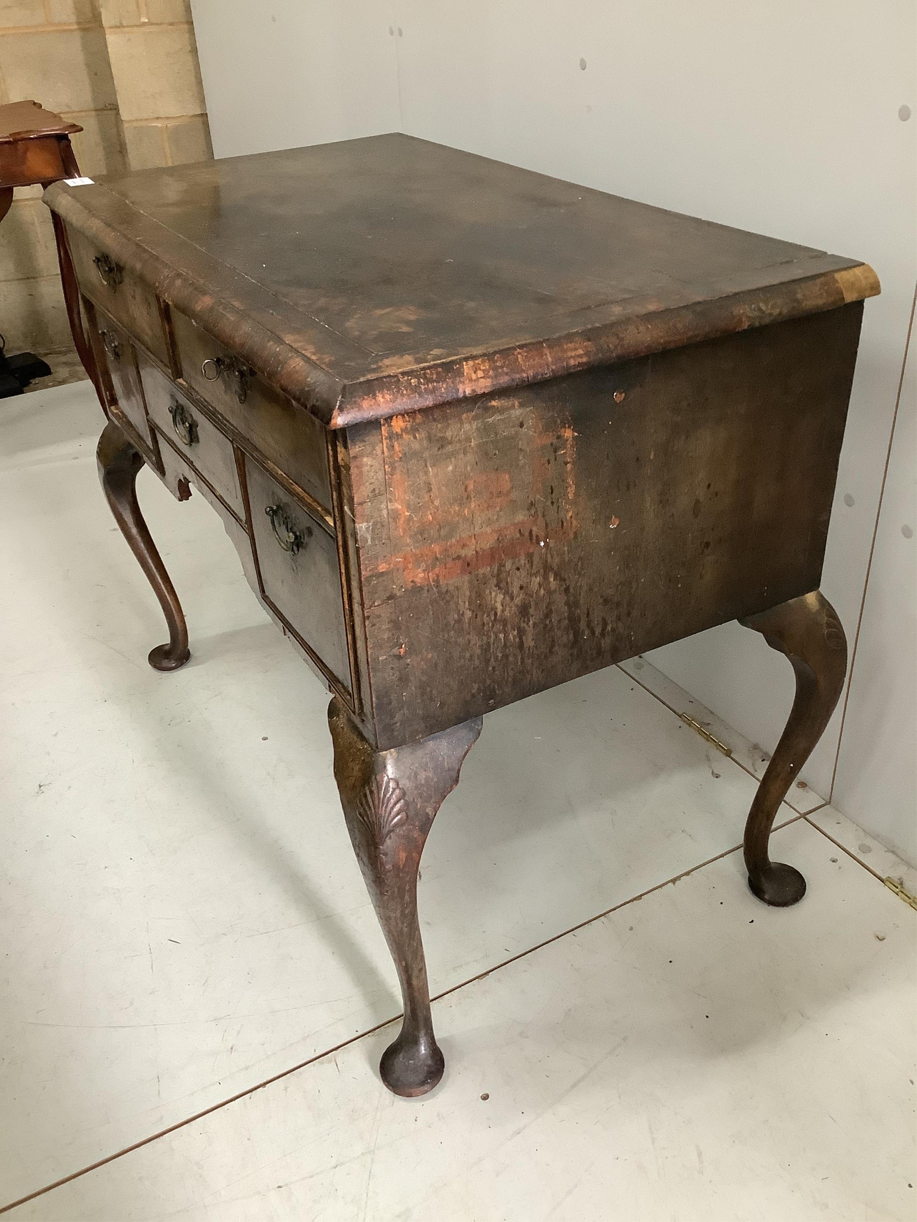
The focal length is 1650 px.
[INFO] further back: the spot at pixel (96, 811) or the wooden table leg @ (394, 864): The spot at pixel (96, 811).
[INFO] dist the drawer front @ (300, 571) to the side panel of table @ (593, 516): 0.3 metres.
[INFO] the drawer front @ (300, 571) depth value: 1.8 metres.
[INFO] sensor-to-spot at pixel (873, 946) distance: 2.1 metres.
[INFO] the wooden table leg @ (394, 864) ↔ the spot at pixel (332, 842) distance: 0.6 metres.
